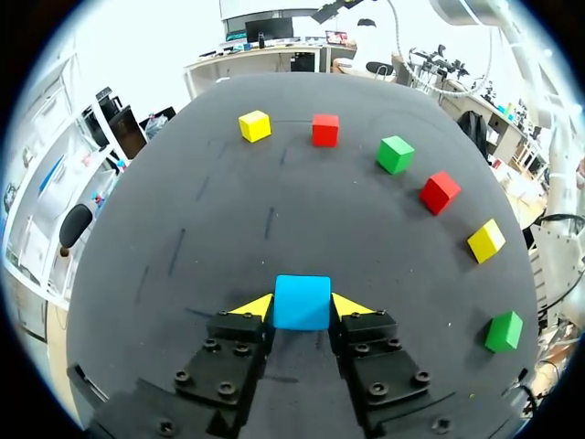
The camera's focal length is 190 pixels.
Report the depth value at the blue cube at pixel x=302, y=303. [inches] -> Roughly 3.9 in
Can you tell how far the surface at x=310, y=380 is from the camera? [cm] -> Roughly 9.7 cm
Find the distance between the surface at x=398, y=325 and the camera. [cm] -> Roughly 11.4 cm
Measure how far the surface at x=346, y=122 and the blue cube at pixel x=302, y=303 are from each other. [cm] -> Roughly 26.7 cm
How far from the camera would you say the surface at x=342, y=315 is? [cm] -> Roughly 8.1 cm
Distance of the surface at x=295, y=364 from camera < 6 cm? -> No
